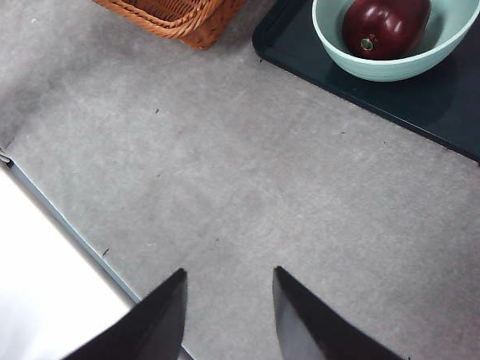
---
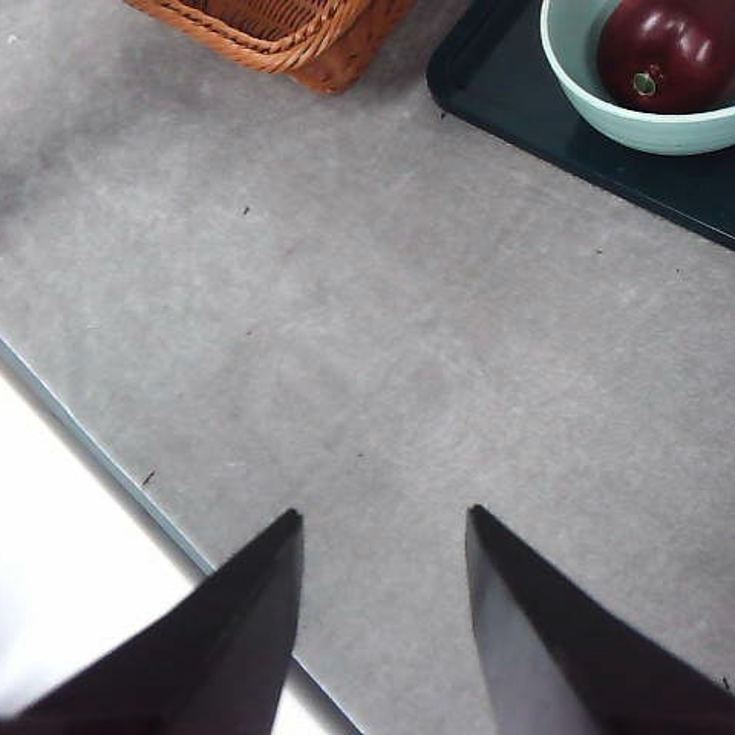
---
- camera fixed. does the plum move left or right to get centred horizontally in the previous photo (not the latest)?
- left
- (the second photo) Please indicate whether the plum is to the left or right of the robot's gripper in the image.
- right
